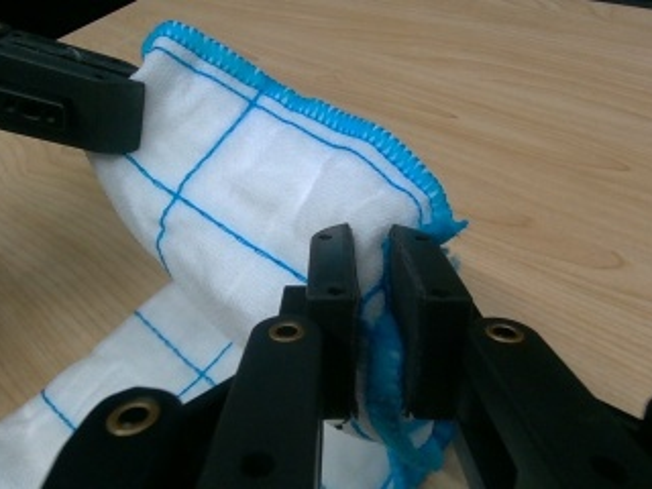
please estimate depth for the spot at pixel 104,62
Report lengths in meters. 0.132 meters
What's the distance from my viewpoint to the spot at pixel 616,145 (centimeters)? 24.1 centimeters
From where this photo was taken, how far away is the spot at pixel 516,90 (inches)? 11.3 inches
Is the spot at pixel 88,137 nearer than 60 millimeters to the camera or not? nope
